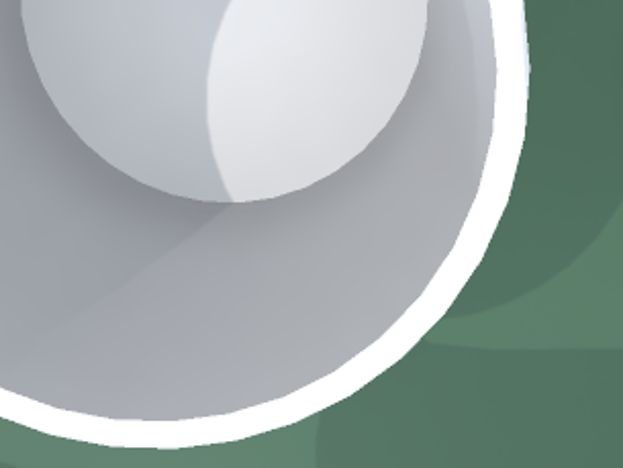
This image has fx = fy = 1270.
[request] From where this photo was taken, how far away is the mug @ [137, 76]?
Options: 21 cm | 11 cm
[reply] 21 cm
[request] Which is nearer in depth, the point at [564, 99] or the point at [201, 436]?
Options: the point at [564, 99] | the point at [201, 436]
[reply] the point at [201, 436]
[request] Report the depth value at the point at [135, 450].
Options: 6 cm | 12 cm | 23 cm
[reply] 23 cm
